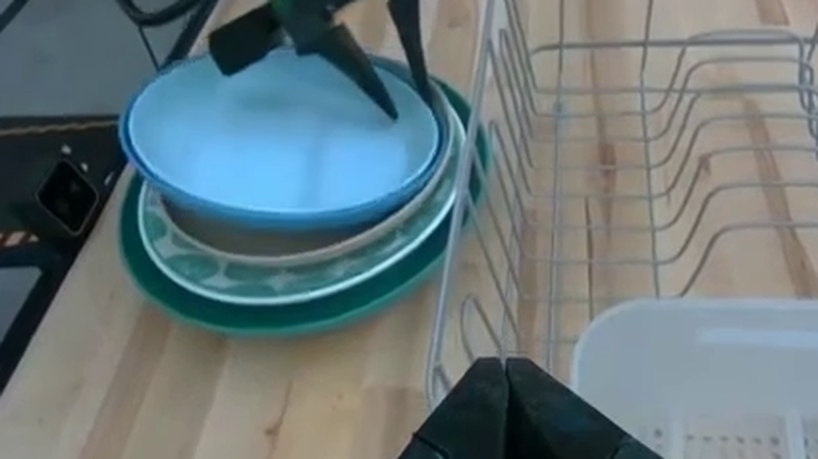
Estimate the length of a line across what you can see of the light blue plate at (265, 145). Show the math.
Real span: about 19.4 cm
Opposite edges: (122, 138), (440, 138)
Span in the image = 440 - 122 = 318 px
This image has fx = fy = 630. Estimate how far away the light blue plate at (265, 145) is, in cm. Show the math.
Distance from the camera = focal length * real span / span in the image = 630 * 19.4 / 318 = 38.4 cm
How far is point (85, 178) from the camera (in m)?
0.460
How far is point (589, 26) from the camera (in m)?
0.547
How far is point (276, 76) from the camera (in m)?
0.443
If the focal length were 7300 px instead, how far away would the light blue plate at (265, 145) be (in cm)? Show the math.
Distance from the camera = focal length * real span / span in the image = 7300 * 19.4 / 318 = 445.3 cm
